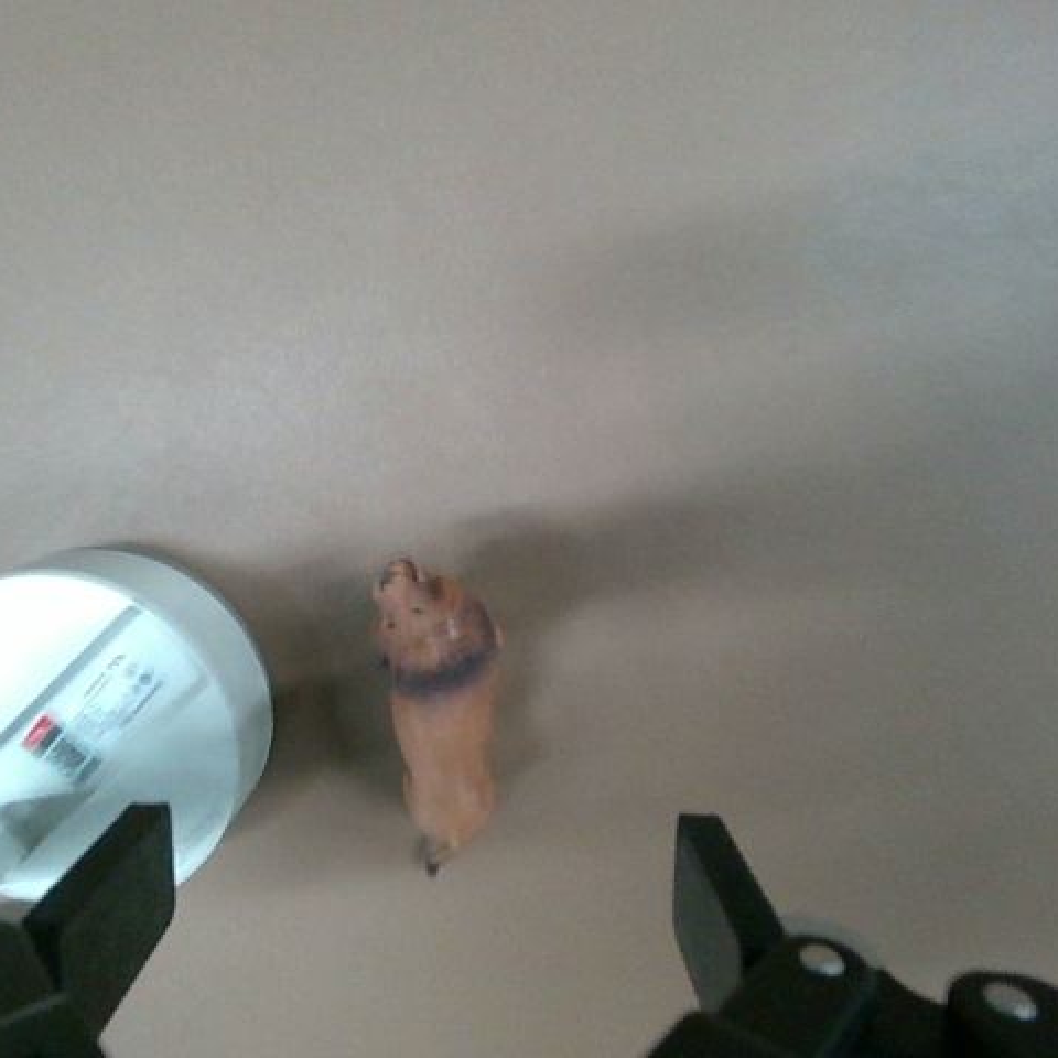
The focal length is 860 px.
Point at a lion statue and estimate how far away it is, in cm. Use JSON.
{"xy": [439, 717], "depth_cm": 23.2}
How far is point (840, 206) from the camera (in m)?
0.261
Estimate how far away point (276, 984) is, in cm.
33.0
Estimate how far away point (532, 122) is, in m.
0.261
